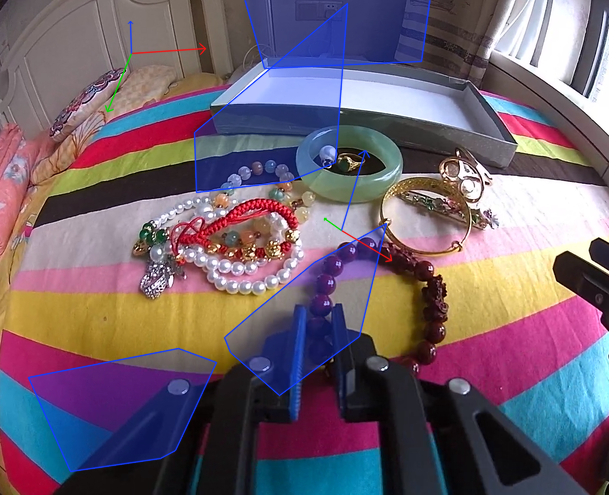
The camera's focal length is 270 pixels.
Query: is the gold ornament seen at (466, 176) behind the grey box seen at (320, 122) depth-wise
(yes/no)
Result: no
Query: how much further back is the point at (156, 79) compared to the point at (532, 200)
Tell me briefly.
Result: Around 20.8 inches deeper.
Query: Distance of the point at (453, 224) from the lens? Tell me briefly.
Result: Looks like 6.3 inches.
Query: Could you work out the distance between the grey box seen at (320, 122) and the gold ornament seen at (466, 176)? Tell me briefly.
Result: Straight line: 5.0 inches.
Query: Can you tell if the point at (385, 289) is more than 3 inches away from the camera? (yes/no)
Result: yes
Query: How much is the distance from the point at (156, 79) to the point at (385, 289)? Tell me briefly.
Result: About 40.1 inches.
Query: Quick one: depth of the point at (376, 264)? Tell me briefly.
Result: Maybe 5.8 inches.
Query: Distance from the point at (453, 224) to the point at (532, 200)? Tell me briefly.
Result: 4.3 inches
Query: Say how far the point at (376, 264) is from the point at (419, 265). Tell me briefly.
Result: Just about 1.0 inches.
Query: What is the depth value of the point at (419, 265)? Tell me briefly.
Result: The point at (419, 265) sits about 5.3 inches away.
